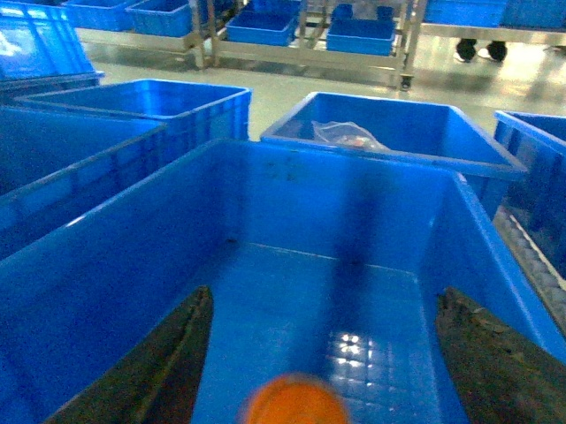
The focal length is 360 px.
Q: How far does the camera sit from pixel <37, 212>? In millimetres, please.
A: 315 mm.
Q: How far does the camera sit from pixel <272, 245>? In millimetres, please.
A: 536 mm.
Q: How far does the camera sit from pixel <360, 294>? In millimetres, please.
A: 458 mm.
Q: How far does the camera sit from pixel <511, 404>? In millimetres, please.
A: 71 mm.
